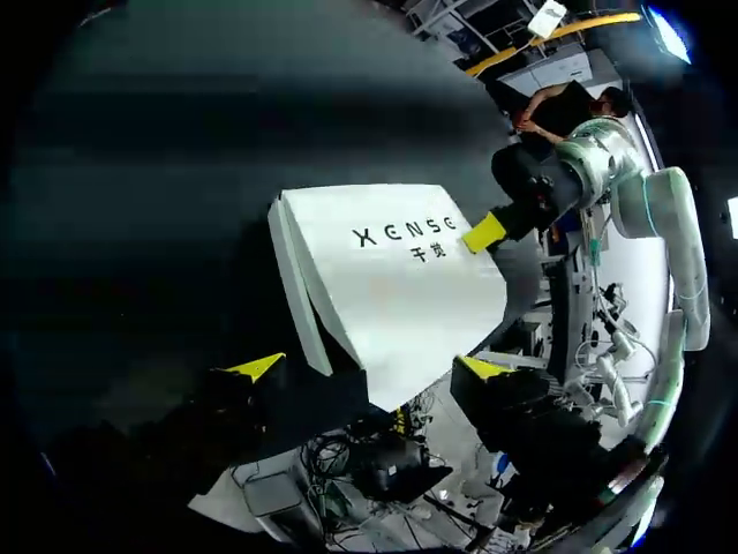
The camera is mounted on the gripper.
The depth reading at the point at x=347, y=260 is 15.3 cm.
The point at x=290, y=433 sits 18.5 cm from the camera.
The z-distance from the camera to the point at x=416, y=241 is 18.9 cm.
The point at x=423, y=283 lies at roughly 17.2 cm from the camera.
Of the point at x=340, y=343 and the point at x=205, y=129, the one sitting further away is the point at x=205, y=129.
